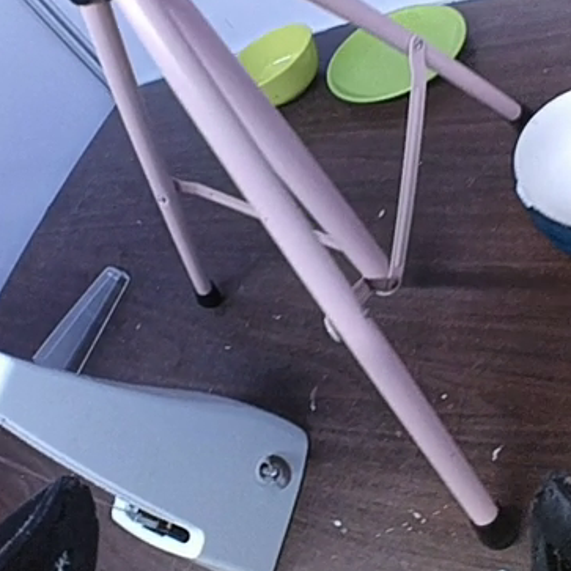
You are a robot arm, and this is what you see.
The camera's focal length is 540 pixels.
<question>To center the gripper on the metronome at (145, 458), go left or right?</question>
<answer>left</answer>
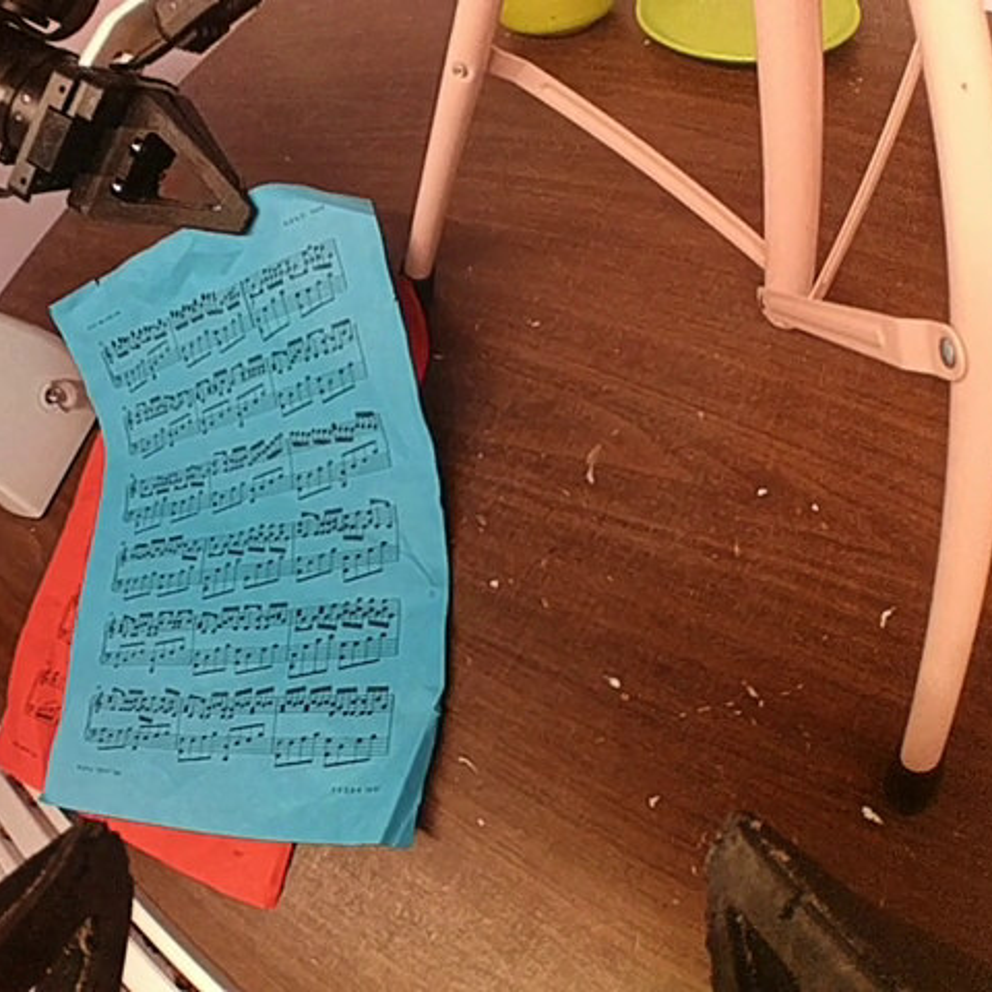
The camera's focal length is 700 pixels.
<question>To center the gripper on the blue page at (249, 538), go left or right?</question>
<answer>left</answer>
